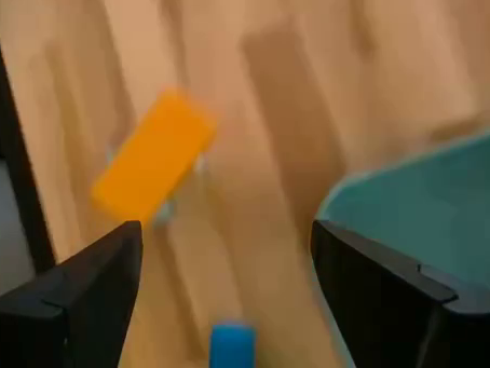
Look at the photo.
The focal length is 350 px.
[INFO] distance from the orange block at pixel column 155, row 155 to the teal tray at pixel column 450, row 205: 19.7 cm
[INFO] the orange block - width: 3.1 cm
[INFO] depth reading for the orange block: 15.4 cm
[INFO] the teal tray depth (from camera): 22.5 cm
